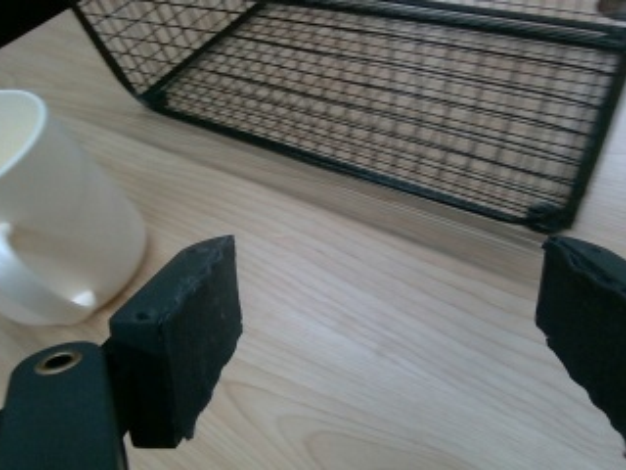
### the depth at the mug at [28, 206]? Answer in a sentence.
As far as I can tell, the mug at [28, 206] is 0.18 m from the camera.

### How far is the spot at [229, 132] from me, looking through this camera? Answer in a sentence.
From the lens, the spot at [229, 132] is about 0.30 m away.

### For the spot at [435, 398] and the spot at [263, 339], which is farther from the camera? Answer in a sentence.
Given the spot at [435, 398] and the spot at [263, 339], the farther one from the lens is the spot at [263, 339].

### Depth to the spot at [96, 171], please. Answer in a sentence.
The camera sees the spot at [96, 171] at a depth of 0.22 m.

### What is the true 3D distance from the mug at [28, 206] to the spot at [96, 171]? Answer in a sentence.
The estimated distance from the spot at [96, 171] to the mug at [28, 206] is 0.04 m.

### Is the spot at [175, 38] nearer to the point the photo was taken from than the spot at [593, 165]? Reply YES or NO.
NO.

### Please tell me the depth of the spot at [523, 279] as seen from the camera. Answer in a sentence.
In this image, the depth of the spot at [523, 279] is roughly 0.20 m.

